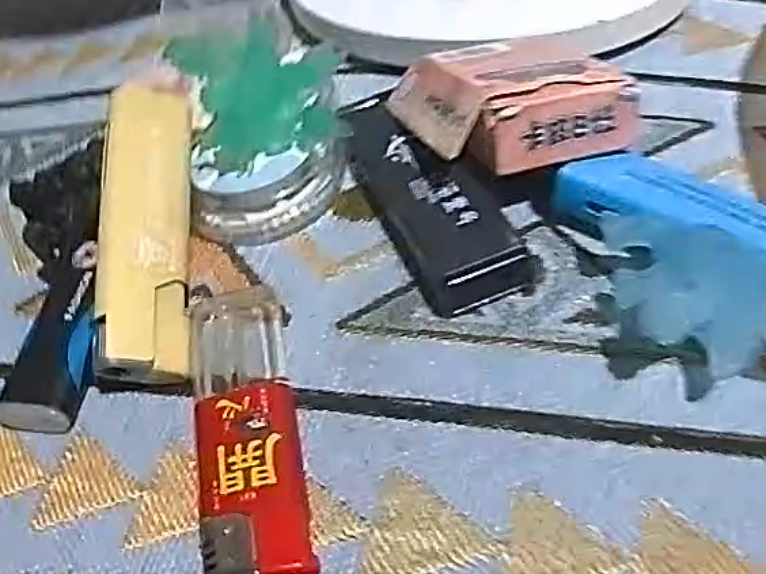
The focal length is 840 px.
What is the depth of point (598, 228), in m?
0.201
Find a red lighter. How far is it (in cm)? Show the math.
Position in the image: (257, 539)
Endpoints: (195, 448), (298, 433)
Size in the image = √((298 − 195)² + (448 − 433)²) = 104 px
True size ≈ 2.2 cm
Distance = focal length × true size / size in the image = 840 × 2.2 / 104 = 17.8 cm
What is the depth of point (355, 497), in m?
0.174
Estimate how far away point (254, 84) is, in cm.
21.6
